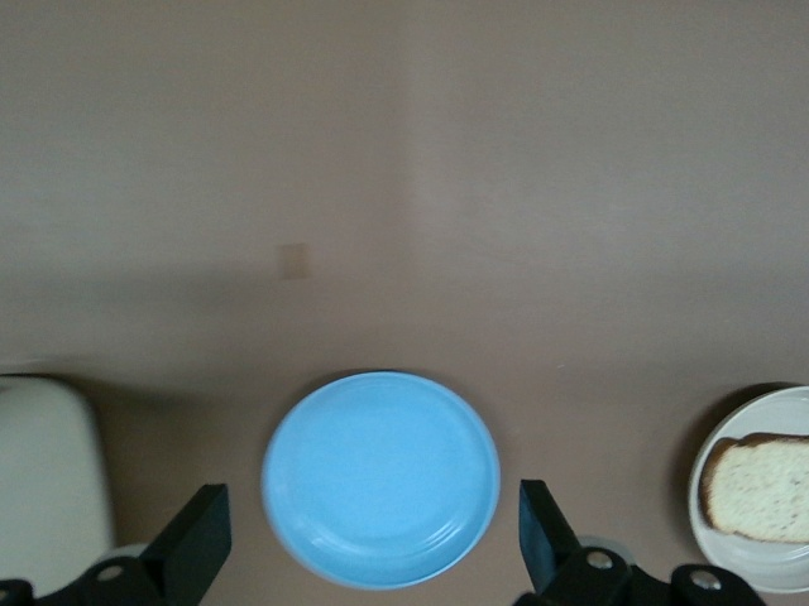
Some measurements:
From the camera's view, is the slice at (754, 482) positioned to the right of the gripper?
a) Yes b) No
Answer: a)
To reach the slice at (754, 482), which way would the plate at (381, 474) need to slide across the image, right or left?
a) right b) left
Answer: a)
